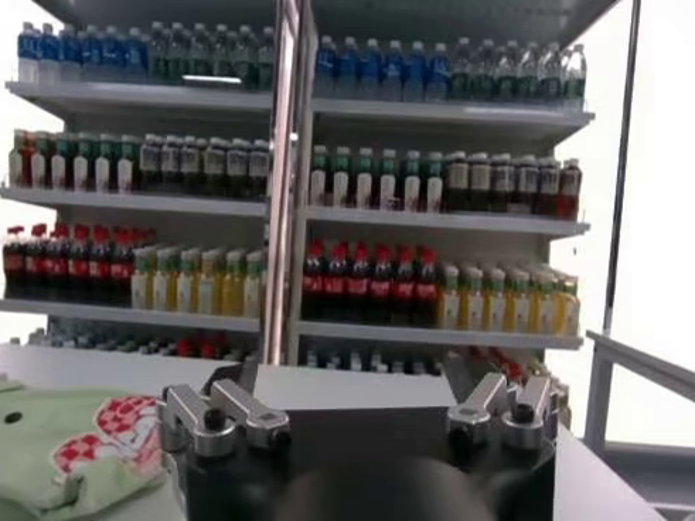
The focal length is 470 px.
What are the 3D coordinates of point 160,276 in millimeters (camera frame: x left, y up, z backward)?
(577, -51, -1440)

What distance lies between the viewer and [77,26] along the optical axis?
5.806 ft

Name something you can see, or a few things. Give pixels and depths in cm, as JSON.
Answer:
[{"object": "folded shirt", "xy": [12, 446], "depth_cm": 37.8}]

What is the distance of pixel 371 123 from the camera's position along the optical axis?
62.00 inches

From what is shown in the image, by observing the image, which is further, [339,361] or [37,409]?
[339,361]

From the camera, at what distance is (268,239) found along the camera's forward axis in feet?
4.355

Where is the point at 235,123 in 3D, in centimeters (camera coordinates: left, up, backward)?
(39.7, 48.3, -166.3)

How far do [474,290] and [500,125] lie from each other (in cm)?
54.1

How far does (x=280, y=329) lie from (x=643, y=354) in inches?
35.28

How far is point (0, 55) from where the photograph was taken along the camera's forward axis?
2.030 metres

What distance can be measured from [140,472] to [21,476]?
0.082 metres

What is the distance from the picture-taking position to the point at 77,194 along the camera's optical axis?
4.703 ft

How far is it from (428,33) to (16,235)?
153.6 centimetres

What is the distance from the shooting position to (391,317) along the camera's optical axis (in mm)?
1455

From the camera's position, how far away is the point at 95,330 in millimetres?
1658

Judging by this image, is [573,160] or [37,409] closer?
[37,409]

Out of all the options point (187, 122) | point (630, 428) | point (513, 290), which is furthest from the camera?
point (630, 428)

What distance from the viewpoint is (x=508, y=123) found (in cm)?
148.1
